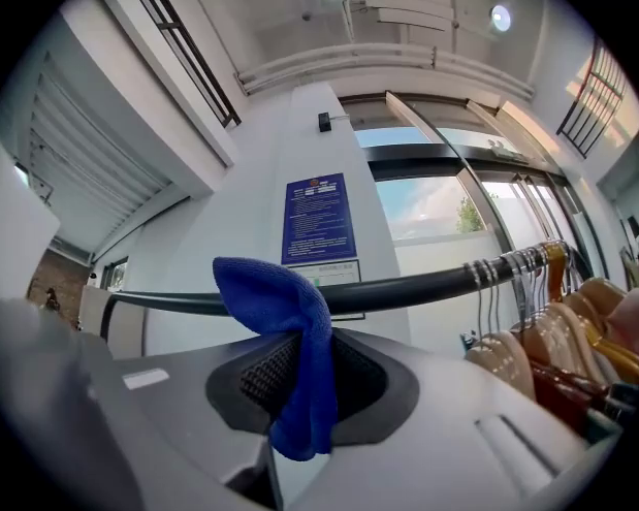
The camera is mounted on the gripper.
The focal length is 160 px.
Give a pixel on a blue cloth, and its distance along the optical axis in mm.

(312, 351), 96 millimetres

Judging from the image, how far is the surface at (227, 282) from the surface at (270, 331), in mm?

49

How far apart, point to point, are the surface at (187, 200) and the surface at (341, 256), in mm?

1380

